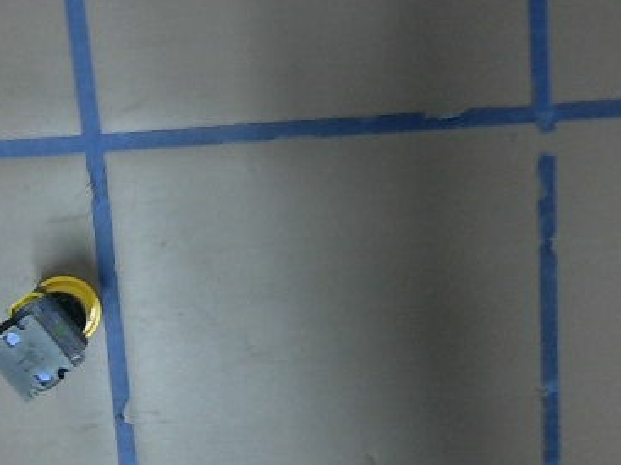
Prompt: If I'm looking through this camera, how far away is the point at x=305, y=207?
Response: 16.6 inches.

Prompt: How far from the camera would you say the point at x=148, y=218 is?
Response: 16.4 inches.

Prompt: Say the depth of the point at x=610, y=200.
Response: 17.1 inches.

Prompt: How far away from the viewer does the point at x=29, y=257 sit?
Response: 16.4 inches.

